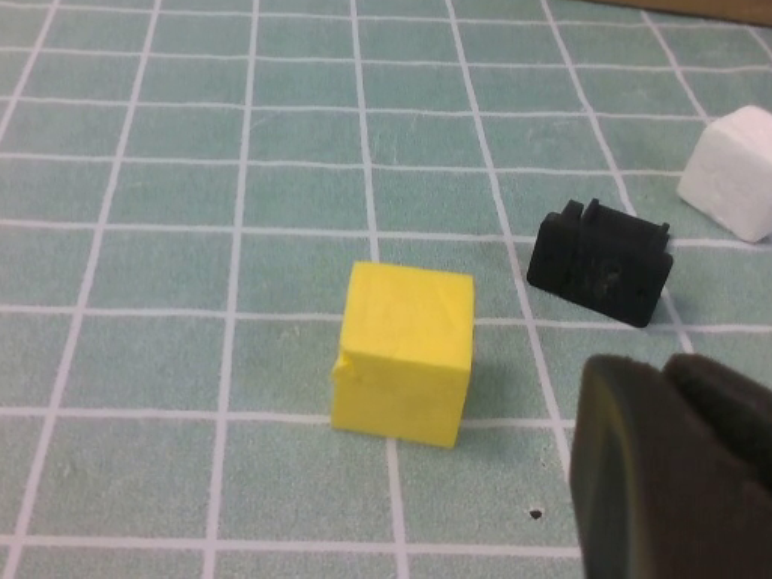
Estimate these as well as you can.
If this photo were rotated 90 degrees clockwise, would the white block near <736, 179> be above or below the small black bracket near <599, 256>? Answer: Below
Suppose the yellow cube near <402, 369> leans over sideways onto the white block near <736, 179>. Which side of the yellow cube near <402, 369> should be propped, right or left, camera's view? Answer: Right
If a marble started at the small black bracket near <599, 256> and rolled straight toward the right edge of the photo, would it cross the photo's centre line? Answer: No
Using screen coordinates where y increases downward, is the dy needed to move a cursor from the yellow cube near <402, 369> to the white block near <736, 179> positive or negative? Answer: Negative
